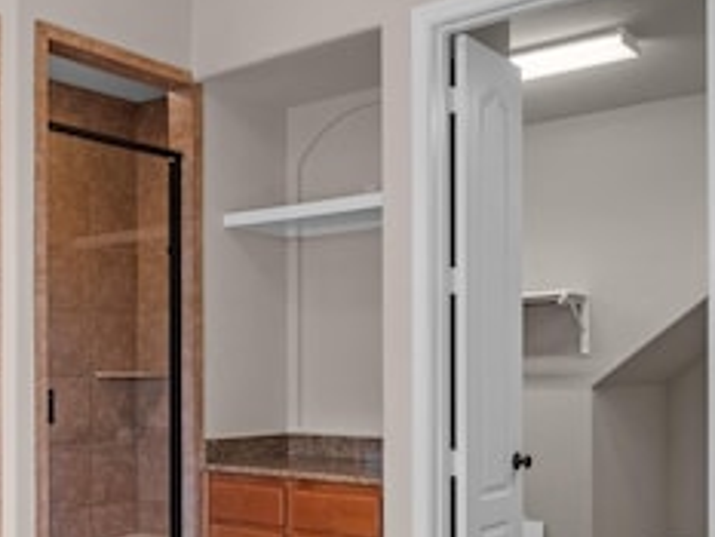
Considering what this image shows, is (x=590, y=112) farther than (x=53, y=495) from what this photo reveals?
Yes

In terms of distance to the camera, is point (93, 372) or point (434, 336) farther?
point (93, 372)

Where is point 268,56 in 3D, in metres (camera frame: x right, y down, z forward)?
(-0.34, -0.77, 3.53)

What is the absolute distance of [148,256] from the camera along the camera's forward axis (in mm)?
3792

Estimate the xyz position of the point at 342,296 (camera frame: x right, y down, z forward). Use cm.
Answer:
(-7, 13, 405)

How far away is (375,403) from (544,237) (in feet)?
5.75

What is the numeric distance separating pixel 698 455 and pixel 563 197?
179 cm

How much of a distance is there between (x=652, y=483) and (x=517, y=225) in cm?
274

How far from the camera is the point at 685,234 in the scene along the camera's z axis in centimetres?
477

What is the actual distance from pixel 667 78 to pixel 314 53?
1.86 m

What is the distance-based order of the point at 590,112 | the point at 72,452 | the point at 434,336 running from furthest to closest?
1. the point at 590,112
2. the point at 72,452
3. the point at 434,336

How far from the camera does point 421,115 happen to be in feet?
10.0

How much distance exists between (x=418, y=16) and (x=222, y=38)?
943mm

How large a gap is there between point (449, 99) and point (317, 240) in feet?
4.06

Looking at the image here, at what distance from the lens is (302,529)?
3309 mm

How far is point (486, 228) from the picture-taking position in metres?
3.16

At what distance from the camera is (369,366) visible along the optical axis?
3.97m

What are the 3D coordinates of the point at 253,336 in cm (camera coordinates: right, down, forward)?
(-46, 30, 397)

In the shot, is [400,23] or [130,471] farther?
[130,471]

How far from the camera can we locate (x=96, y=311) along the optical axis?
3693 mm

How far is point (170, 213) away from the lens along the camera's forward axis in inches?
149

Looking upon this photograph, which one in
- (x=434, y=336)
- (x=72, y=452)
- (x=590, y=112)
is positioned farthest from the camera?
(x=590, y=112)

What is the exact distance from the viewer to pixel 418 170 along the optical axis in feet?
9.99
